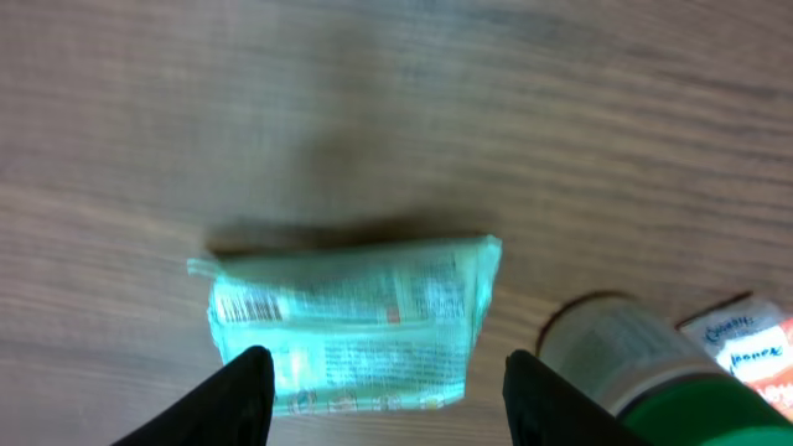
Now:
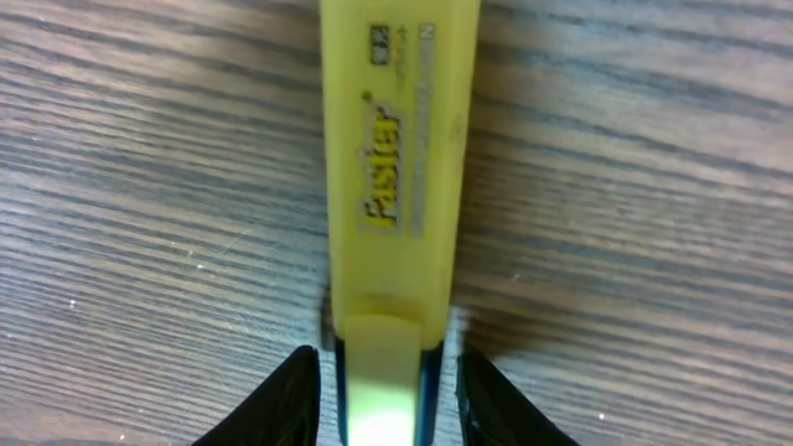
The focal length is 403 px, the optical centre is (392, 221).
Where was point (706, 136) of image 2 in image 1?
[78, 302]
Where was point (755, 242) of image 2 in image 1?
[117, 341]
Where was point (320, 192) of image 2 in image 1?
out of view
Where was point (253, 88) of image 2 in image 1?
out of view
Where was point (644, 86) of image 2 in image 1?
[44, 283]
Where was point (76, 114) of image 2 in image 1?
out of view
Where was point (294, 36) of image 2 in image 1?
out of view
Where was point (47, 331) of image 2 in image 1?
out of view
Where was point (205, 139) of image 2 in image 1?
out of view
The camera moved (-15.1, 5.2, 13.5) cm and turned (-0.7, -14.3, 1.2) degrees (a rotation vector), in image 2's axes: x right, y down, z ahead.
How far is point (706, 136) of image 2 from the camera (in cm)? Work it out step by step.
Same point in image 1: (78, 302)
Lens distortion: small
Corrected for the turn = (78, 302) rotated by (0.7, 14.3, -1.2) degrees = (218, 291)
Shift in x = 218 - 706 = -488 px
Pixels from centre = 218 - 392 = -174 px
Depth = (focal length * move right - pixels from centre * move ahead) / shift = (403 * (-15.1) - (-174) * 13.5) / (-488) = (-6085.3 - (-2349)) / (-488) = -3736.3 / (-488) = 7.7 cm
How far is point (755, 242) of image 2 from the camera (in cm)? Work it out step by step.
Same point in image 1: (117, 341)
Lens distortion: small
Corrected for the turn = (117, 341) rotated by (0.7, 14.3, -1.2) degrees = (248, 326)
Shift in x = 248 - 755 = -507 px
Pixels from centre = 248 - 392 = -144 px
Depth = (focal length * move right - pixels from centre * move ahead) / shift = (403 * (-15.1) - (-144) * 13.5) / (-507) = (-6085.3 - (-1944)) / (-507) = -4141.3 / (-507) = 8.2 cm
